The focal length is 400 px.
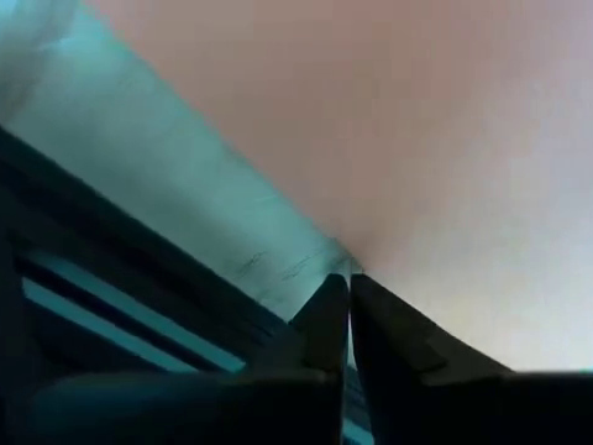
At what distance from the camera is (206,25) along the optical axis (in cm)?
8.9

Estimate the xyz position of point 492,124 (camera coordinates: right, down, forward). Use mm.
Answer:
(49, -25, 98)

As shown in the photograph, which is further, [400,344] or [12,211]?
[12,211]

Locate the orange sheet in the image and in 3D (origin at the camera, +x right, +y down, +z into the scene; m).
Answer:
(460, 147), at (0.042, -0.019, 0.101)

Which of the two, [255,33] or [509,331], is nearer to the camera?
[255,33]

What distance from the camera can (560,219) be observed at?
110 mm

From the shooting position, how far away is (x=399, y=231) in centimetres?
11.2

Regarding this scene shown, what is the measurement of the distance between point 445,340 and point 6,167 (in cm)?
10.8

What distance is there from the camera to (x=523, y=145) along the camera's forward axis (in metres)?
0.101

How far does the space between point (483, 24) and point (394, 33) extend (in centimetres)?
2.0

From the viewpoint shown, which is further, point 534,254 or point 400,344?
point 534,254

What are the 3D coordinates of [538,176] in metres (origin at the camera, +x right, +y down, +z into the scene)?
(0.065, -0.012, 0.104)

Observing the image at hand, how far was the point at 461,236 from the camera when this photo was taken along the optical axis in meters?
0.112

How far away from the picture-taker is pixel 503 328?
0.421 feet

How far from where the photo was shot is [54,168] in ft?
0.345

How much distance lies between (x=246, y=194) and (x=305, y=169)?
1.7 centimetres

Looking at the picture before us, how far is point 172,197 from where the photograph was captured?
0.357 feet

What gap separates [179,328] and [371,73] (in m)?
0.081
